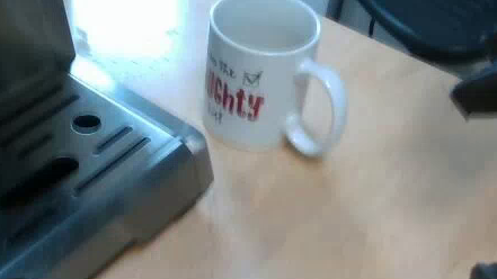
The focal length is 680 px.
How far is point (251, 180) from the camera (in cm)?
50.3
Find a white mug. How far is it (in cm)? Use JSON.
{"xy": [263, 30], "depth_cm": 53.2}
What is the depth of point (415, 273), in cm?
45.7
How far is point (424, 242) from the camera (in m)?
0.477
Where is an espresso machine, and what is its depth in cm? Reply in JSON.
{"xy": [15, 171], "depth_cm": 40.7}
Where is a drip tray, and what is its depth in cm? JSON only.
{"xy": [68, 174], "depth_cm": 41.3}
